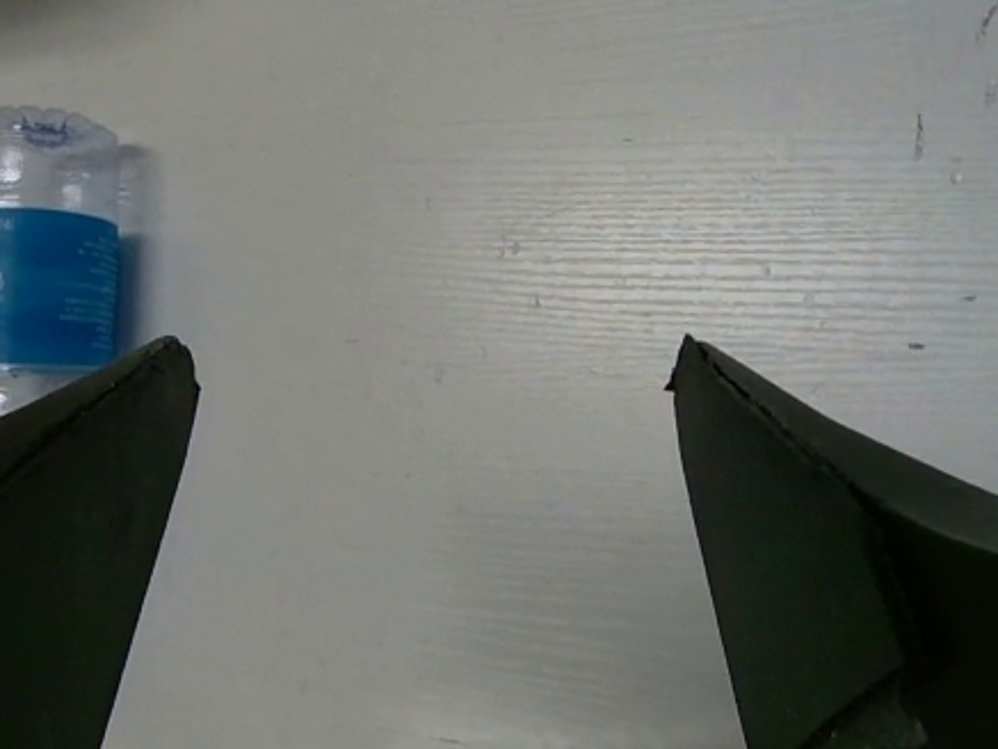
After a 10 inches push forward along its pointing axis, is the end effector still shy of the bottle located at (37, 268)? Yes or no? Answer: no
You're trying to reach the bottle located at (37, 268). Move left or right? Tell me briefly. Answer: The bottle located at (37, 268)? left.
